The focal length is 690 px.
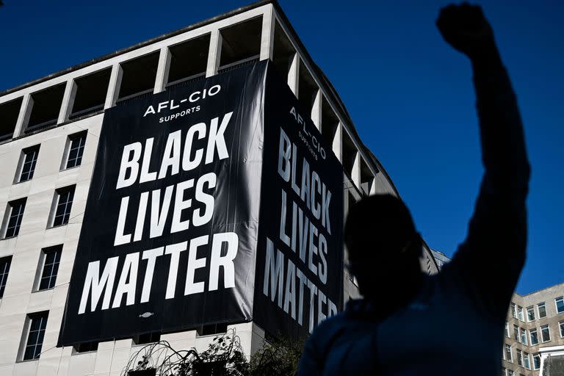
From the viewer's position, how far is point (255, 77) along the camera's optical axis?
91.7 ft

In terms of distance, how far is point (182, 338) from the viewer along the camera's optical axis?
24531 mm

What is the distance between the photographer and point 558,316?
7856 centimetres

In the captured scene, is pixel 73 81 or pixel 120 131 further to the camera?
pixel 73 81

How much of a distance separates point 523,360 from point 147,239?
2542 inches

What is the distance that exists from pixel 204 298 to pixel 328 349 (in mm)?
22068

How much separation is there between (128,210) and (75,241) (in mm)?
4286

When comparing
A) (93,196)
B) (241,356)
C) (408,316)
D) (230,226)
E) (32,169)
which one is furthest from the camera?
(32,169)

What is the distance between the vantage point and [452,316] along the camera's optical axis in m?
1.66

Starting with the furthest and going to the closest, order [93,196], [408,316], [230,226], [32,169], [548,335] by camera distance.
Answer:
[548,335], [32,169], [93,196], [230,226], [408,316]

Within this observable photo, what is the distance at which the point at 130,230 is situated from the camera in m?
26.7

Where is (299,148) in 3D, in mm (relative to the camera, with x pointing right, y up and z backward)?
(722, 1644, -29047)

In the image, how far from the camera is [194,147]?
27328 millimetres

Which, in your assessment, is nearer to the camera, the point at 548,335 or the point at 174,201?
the point at 174,201

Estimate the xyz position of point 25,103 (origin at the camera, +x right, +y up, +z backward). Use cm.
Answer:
(-1416, 468, -3831)

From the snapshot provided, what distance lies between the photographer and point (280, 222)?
2577 centimetres

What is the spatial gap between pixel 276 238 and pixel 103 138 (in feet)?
33.5

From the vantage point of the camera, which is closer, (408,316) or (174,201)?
(408,316)

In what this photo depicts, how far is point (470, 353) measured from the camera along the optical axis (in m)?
1.62

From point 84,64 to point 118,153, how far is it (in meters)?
10.00

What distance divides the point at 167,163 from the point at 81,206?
5.82m

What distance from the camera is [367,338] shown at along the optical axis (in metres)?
1.74

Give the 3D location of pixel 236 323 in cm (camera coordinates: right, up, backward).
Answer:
(-155, -459, -2350)
